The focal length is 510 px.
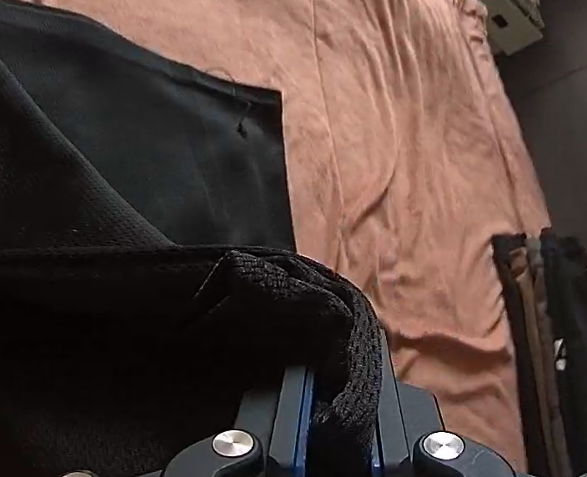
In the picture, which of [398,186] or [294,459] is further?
[398,186]

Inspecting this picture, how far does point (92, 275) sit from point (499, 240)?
1.702 feet

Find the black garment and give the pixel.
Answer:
(25,232)

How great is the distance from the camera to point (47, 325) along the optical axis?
15.0cm

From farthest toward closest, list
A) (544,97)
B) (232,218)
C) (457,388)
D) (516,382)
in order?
1. (544,97)
2. (516,382)
3. (457,388)
4. (232,218)

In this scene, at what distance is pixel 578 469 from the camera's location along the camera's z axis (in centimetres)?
42.2

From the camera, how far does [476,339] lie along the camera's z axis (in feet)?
1.47

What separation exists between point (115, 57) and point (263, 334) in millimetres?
235

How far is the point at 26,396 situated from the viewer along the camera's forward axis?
156mm

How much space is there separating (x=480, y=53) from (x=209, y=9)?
0.54 metres

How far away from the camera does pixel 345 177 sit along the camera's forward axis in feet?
1.34

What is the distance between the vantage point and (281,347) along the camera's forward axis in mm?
116

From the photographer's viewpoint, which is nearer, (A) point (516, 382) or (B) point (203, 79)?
(B) point (203, 79)

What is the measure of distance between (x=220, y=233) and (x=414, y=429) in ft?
0.74

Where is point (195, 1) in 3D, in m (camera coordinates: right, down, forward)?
(-0.079, -0.183, 0.364)

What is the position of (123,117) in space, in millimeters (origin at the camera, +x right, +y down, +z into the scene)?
(-99, -69, 279)

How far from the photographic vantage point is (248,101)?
1.161 ft

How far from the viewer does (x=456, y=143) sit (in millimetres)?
563
